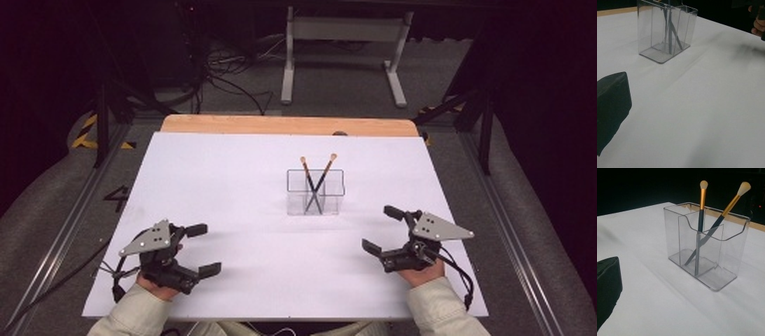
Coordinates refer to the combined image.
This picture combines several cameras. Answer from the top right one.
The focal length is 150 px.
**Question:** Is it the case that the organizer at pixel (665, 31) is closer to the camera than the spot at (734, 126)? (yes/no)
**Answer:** no

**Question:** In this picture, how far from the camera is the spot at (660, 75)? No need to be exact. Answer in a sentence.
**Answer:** From the viewpoint of this photo, the spot at (660, 75) is 27 centimetres away.

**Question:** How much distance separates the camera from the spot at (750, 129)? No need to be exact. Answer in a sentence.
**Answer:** Along the camera's viewing axis, the spot at (750, 129) is 20 centimetres out.

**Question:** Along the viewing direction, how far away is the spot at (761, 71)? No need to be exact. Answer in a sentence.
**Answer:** The depth of the spot at (761, 71) is 34 centimetres.

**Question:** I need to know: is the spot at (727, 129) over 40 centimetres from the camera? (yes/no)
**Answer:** no

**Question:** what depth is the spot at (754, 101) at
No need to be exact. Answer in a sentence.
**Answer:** The spot at (754, 101) appears at a camera distance of 25 centimetres.

